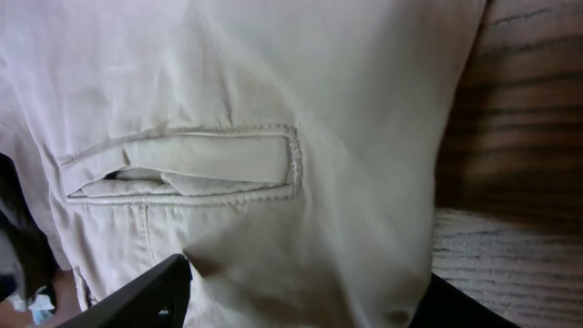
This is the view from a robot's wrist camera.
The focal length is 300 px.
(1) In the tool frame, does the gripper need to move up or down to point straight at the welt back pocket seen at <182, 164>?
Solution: up
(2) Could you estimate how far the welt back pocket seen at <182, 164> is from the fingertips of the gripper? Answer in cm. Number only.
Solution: 5.9
